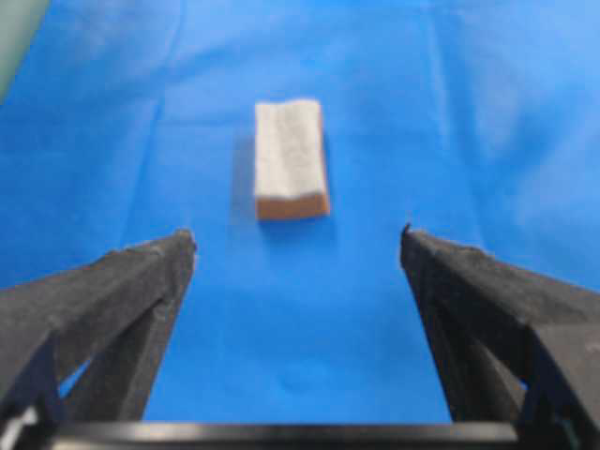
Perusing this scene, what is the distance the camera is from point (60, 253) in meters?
0.473

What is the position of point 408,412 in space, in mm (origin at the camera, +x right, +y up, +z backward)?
(74, -120, -371)

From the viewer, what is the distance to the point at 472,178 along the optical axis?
48.4 centimetres

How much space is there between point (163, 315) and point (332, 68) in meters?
0.486

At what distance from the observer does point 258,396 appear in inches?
15.30

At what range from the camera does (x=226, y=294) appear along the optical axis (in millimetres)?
438

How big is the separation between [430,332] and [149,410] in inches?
11.63

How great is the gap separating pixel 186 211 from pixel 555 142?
1.029ft

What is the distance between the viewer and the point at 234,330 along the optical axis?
42.0 cm

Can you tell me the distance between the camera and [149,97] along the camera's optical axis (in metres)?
0.588

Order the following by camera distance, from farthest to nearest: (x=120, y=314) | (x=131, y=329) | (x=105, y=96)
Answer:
(x=105, y=96) > (x=131, y=329) > (x=120, y=314)

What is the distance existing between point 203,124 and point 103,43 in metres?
0.191

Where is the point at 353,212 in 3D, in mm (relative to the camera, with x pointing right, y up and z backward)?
(51, 7, -475)

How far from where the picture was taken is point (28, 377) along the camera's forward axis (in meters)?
0.090

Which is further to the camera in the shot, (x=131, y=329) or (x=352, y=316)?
(x=352, y=316)

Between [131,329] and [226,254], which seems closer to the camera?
[131,329]

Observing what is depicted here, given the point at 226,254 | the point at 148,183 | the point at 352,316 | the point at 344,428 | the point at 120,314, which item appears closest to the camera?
the point at 344,428

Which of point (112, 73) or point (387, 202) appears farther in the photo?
point (112, 73)

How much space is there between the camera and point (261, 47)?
62.6cm

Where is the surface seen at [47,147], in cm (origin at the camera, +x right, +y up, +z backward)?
(-22.5, 6.8, -55.3)

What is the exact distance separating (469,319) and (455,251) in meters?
0.025

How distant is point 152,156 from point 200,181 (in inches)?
2.27

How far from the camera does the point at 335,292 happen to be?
431 millimetres
